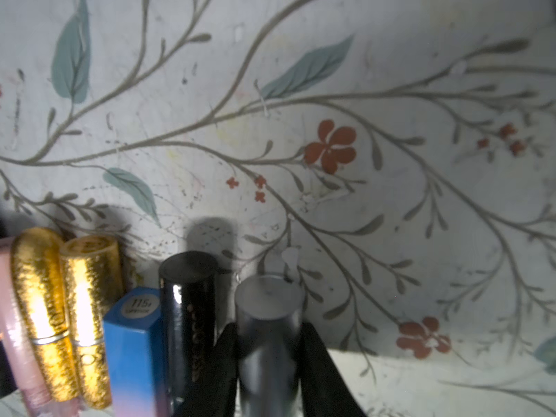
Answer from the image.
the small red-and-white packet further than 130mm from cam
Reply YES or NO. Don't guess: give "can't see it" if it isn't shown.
can't see it
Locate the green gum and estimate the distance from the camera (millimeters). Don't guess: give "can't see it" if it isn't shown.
can't see it
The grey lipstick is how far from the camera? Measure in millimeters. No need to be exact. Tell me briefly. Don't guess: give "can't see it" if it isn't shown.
The depth is 73mm.
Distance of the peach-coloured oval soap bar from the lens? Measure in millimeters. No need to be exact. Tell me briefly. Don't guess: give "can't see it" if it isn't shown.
can't see it
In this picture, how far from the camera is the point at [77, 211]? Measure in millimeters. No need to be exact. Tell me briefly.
Around 94mm.
